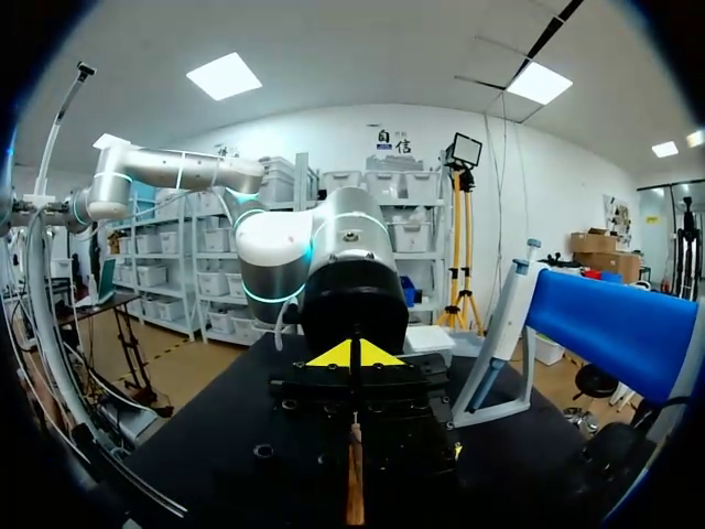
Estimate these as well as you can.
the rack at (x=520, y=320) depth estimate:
21 cm
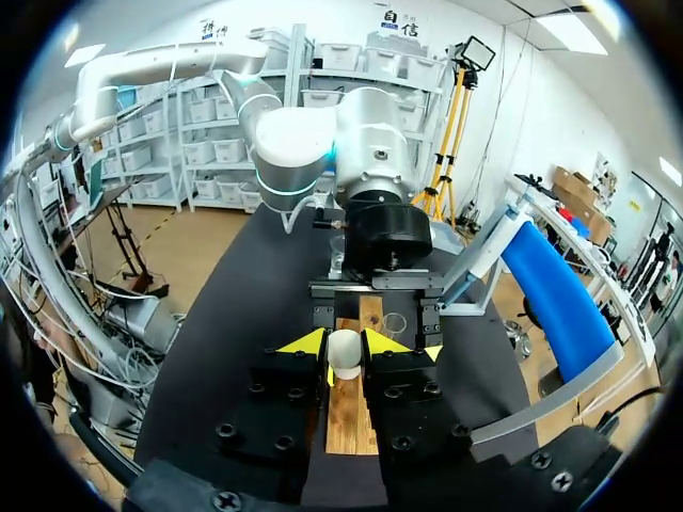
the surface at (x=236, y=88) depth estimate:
39 cm
